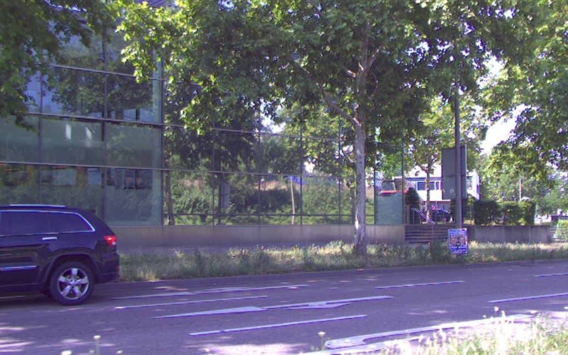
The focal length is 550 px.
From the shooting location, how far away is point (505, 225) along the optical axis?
3821cm

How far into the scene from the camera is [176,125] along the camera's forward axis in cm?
3109

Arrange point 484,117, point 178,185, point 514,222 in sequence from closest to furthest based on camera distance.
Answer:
point 484,117, point 514,222, point 178,185

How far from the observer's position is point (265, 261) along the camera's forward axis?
1498 centimetres

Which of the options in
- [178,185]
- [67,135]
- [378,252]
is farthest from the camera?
[178,185]

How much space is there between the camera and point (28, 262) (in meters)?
9.26

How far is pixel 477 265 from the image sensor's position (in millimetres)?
17155

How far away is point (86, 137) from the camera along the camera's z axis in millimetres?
32459

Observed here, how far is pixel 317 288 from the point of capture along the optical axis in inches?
439

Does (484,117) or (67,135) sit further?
(67,135)

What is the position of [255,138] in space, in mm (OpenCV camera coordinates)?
(-1795, -2310, 34277)

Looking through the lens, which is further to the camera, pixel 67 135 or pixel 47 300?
pixel 67 135

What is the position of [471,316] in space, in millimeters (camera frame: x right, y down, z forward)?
(2642, 1891, 7854)

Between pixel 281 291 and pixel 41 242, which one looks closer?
pixel 41 242

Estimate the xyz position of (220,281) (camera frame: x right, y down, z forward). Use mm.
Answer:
(-1464, 2286, 12384)

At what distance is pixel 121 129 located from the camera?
2919cm

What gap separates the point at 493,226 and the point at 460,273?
24.7 meters

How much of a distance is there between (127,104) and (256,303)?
980 inches

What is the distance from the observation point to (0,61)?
1157 centimetres

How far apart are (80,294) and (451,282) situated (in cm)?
785

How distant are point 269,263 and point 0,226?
290 inches

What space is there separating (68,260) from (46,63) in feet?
17.7

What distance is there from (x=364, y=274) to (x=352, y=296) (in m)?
4.21
